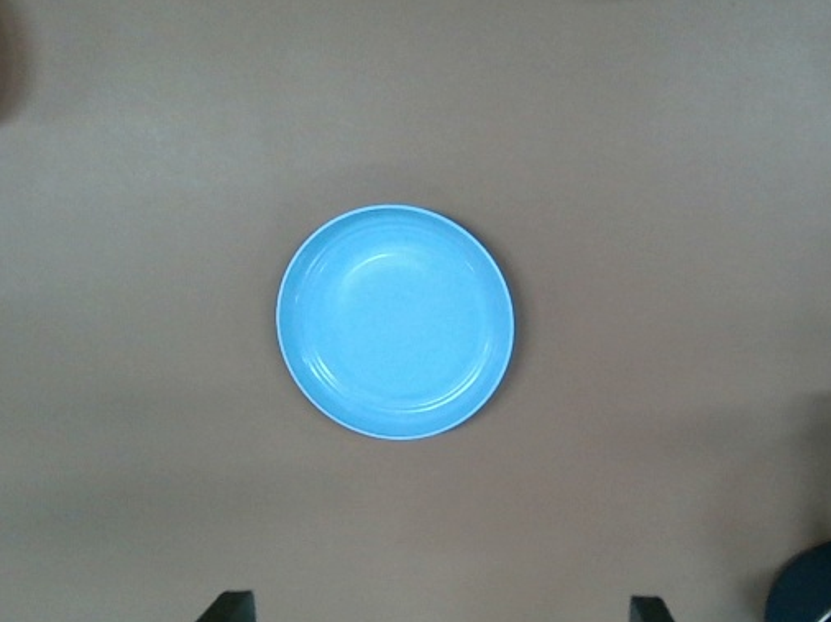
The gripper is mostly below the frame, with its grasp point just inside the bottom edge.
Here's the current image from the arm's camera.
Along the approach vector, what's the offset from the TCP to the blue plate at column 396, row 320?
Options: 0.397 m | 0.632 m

0.397 m

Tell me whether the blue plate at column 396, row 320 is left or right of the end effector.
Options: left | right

left

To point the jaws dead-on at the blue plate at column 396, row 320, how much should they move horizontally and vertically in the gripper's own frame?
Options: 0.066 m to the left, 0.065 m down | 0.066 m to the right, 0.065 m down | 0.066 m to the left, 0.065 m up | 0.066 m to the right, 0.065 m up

0.066 m to the left, 0.065 m up

